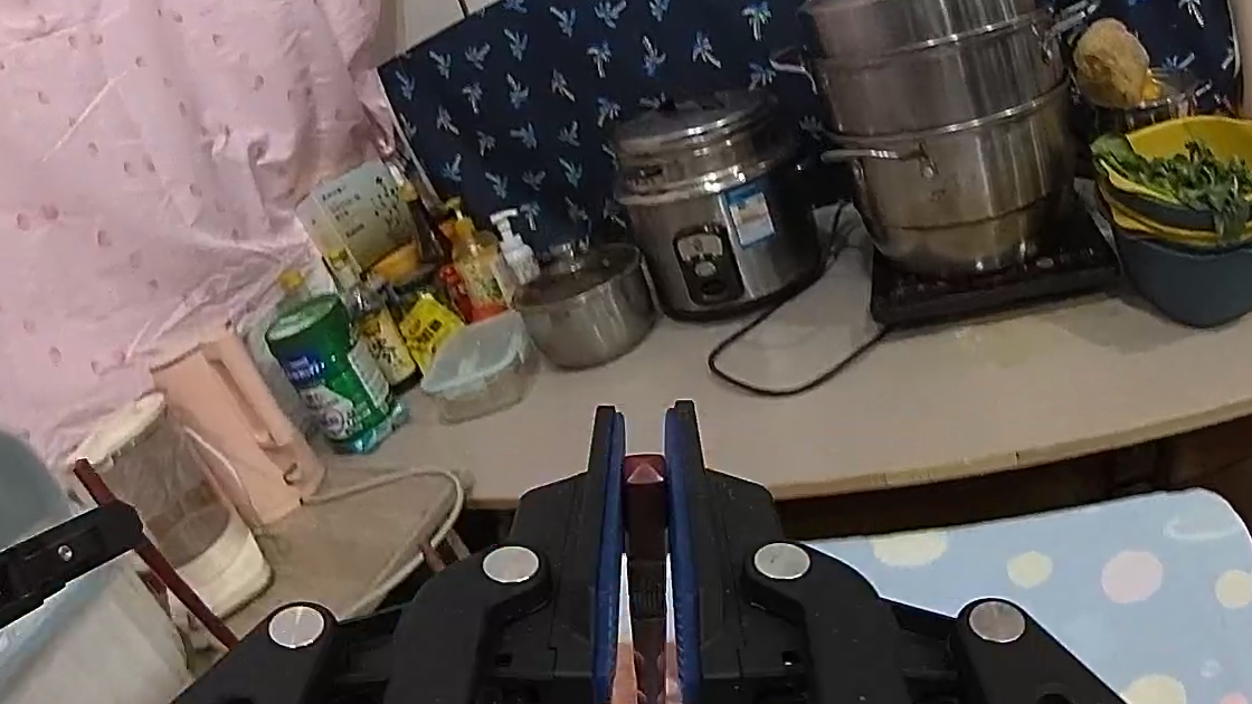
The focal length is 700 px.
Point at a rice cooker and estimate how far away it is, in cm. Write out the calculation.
Location: (713, 196)
Endpoints: (629, 223), (803, 186)
Size in the image = √((803 - 629)² + (223 - 186)²) = 178 px
True size ≈ 23.0 cm
Depth = focal length · true size / size in the image = 700 · 23.0 / 178 = 90.4 cm
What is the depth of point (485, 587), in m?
0.069
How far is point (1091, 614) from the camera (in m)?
0.353
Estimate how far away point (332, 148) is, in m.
1.160
